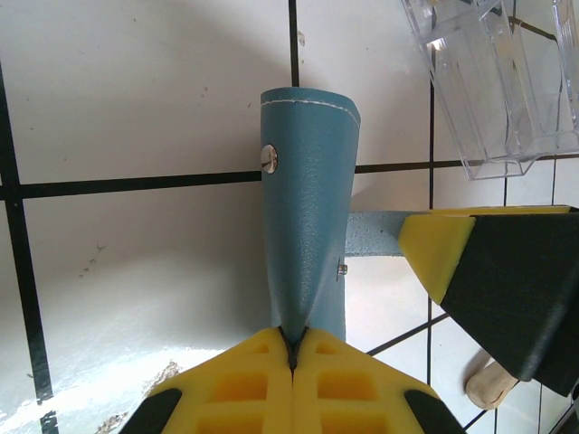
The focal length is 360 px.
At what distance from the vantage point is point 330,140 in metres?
0.096

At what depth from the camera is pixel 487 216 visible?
122mm

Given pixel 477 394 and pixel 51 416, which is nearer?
pixel 51 416

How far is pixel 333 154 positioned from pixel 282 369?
5.6 centimetres

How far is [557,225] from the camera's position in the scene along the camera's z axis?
10.9cm

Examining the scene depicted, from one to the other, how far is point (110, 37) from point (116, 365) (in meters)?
0.104

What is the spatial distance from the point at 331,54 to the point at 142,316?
132 mm

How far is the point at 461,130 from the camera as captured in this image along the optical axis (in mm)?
226

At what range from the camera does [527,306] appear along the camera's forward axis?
11.4 centimetres

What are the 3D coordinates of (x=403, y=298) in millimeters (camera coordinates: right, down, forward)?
(68, 46, 208)

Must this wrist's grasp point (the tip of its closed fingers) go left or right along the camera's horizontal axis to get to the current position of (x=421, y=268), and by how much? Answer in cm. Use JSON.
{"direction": "right", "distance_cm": 5.2}

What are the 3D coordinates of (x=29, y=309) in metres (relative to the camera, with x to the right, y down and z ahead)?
(-0.075, 0.026, 0.102)

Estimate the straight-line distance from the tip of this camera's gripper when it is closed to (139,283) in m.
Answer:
0.059

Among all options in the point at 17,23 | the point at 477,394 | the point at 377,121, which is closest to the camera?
the point at 17,23

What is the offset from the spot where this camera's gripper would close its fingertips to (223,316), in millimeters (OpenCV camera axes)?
(-26, 4, 46)

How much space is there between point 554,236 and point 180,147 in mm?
124

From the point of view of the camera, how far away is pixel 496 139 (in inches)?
9.99

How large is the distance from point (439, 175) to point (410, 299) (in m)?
0.077

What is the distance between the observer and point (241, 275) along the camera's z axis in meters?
0.142

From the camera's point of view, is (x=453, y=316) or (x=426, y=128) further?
(x=426, y=128)

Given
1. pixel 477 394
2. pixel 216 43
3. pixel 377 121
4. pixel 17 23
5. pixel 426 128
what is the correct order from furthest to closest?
pixel 477 394
pixel 426 128
pixel 377 121
pixel 216 43
pixel 17 23

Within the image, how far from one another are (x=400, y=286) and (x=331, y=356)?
140 mm

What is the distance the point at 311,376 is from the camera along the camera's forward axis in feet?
0.224

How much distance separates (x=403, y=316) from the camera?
21.0 cm

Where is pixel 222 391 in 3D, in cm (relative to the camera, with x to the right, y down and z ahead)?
(-1.3, 3.4, 7.1)

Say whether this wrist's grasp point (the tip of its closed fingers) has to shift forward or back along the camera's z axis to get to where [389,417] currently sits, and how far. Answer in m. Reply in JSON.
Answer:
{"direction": "back", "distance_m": 0.037}

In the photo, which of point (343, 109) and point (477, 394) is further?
point (477, 394)
